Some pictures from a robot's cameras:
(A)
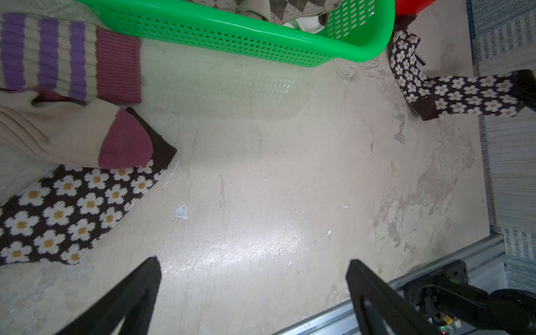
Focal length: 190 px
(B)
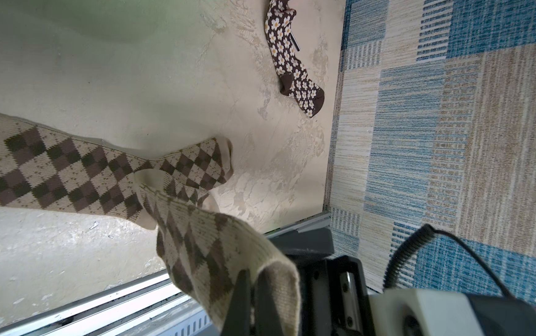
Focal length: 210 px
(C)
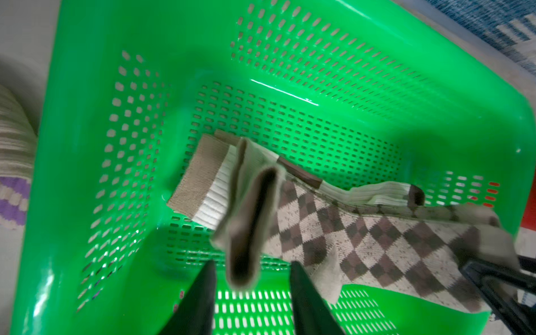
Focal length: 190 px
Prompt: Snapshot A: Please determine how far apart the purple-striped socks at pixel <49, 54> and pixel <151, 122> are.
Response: approx 0.100 metres

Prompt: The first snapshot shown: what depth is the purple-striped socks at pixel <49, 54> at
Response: Approximately 0.178 metres.

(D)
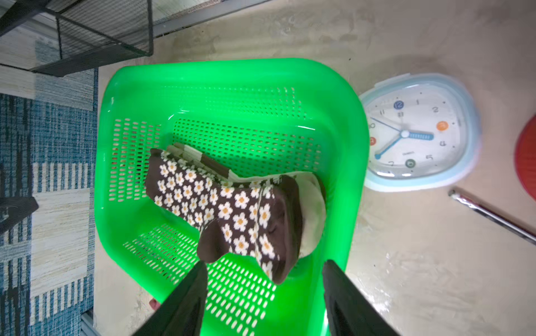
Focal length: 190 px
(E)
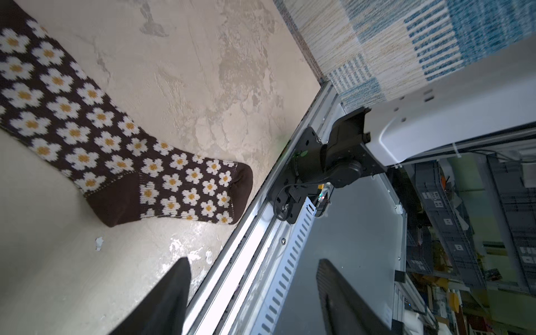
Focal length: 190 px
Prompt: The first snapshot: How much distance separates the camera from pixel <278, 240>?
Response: I'd estimate 0.264 metres.

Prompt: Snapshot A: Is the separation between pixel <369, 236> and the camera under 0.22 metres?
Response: No

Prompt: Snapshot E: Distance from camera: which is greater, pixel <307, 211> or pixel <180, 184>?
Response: Pixel <307, 211> is more distant.

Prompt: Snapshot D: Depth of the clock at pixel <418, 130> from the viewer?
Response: About 0.168 metres from the camera.

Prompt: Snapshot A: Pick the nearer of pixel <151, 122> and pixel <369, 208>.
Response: Pixel <151, 122> is closest.

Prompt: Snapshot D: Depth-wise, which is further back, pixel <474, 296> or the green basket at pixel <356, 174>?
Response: I think pixel <474, 296>.

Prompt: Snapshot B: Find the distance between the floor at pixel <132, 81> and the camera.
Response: It's about 0.242 metres away.

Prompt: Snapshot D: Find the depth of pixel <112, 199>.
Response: It's 0.319 metres away.

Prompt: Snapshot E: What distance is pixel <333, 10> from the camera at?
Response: 0.436 metres or so.

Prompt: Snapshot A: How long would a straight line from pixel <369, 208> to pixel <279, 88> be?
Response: Looks like 0.246 metres.

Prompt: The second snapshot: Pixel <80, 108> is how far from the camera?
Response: It's about 0.211 metres away.

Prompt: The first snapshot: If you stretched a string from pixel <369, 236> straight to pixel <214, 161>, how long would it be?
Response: Looks like 0.289 metres.

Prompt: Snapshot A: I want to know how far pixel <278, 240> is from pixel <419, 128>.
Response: Best guess: 0.372 metres.

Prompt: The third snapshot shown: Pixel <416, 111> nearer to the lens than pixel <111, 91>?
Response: No

